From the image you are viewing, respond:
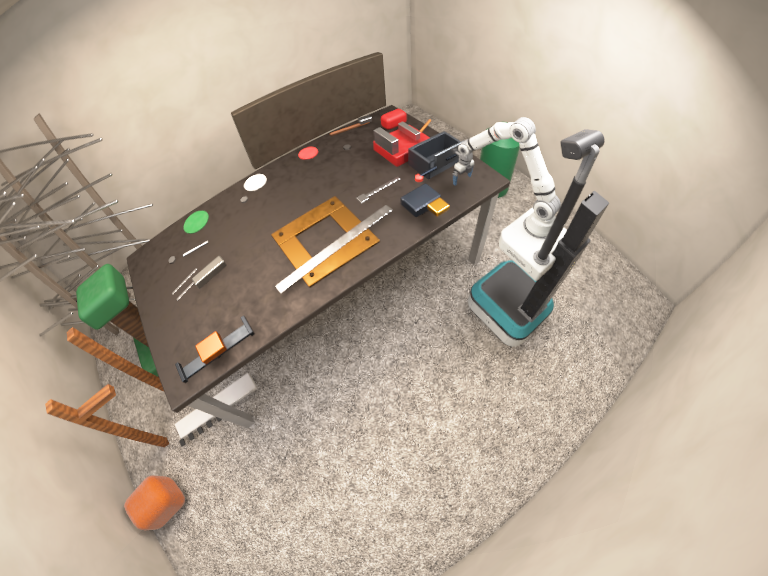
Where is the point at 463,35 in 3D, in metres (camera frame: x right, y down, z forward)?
(0.739, -2.348, 2.568)

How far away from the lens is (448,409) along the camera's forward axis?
209.5 cm

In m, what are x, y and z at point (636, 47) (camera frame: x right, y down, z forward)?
(1.653, -1.574, 1.444)

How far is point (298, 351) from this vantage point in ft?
7.720

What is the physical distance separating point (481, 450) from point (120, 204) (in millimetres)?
3496

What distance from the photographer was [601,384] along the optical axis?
2.069 m

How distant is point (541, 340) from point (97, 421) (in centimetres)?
291.2

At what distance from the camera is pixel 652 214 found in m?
2.117

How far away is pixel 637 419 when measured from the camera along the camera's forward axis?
1412 mm

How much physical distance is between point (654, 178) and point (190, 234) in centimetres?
322.2

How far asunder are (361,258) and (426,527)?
1.622 metres

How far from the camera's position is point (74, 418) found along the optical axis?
1213mm

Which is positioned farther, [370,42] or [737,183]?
[370,42]

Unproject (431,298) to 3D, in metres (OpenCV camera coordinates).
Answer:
(0.346, 0.076, 2.503)

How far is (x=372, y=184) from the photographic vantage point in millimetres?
1936

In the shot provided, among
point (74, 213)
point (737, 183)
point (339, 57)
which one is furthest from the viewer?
point (339, 57)

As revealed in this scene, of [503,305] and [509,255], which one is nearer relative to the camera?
[509,255]

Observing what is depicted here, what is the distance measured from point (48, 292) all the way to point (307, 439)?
8.734ft

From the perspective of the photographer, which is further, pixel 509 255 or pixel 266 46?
pixel 266 46

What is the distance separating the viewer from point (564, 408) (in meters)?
2.020

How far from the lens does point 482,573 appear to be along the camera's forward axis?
123.1 centimetres

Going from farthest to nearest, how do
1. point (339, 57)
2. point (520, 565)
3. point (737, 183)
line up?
point (339, 57), point (737, 183), point (520, 565)

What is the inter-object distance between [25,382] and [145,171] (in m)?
1.980
